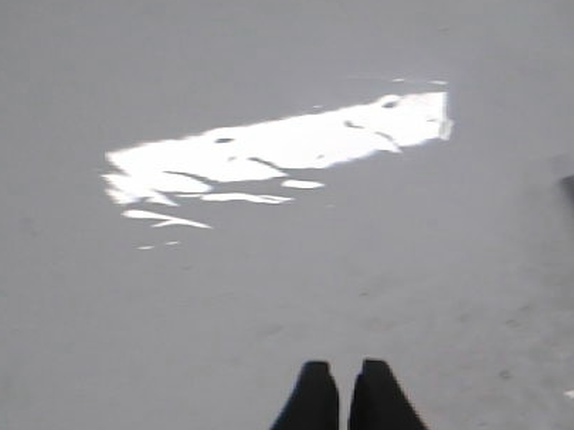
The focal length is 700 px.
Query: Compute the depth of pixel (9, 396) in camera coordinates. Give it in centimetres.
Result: 22.7
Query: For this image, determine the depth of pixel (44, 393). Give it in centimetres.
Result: 22.9
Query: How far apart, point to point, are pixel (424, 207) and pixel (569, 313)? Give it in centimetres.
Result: 7.3
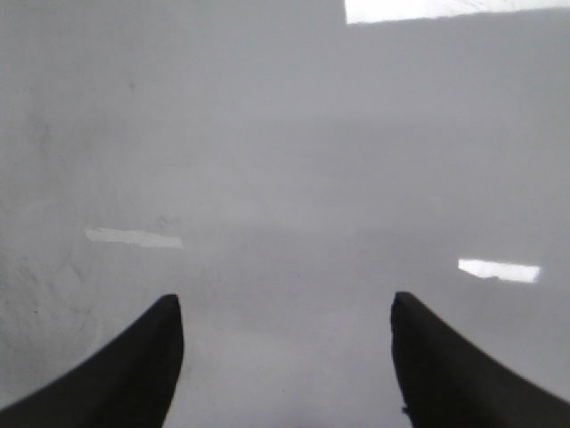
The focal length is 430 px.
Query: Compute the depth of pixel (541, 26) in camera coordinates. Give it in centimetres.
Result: 19.5
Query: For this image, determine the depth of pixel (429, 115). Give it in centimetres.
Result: 20.8
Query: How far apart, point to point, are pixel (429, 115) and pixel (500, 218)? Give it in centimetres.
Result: 5.7
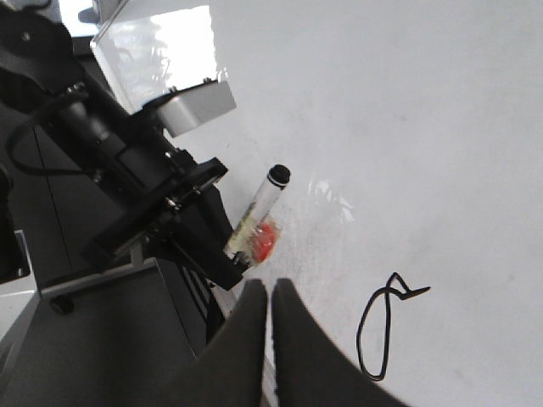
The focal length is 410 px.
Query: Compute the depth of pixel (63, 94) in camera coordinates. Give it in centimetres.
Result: 29.6
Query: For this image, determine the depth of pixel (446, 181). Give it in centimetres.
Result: 34.4
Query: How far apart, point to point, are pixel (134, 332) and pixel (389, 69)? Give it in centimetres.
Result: 117.9
